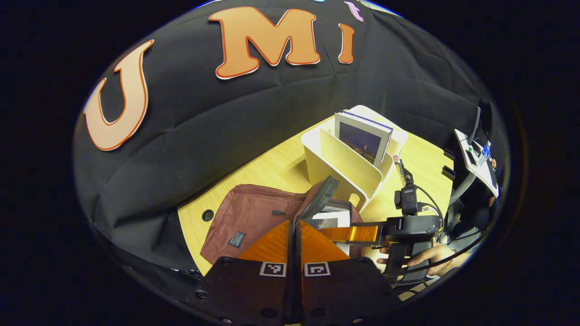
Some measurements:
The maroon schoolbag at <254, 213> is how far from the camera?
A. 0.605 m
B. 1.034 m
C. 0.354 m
C
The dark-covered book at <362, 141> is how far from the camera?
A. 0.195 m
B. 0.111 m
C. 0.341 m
C
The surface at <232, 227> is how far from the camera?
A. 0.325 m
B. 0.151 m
A
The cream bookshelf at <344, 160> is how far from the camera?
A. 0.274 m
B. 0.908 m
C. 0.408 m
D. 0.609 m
C
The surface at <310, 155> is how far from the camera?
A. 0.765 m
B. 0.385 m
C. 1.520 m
B
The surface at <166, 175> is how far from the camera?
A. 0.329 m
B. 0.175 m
A
